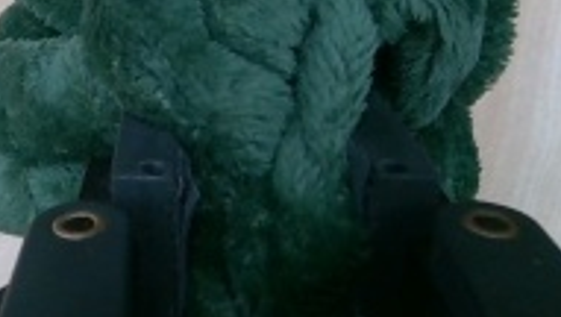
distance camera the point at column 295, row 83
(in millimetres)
79 millimetres
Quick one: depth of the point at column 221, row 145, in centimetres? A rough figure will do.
8 centimetres
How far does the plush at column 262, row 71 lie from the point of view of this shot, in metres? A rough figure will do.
0.08 metres
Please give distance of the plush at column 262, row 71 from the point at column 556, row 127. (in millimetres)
203 millimetres
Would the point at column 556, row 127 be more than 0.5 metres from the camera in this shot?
no
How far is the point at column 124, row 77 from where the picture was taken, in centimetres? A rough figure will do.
8 centimetres
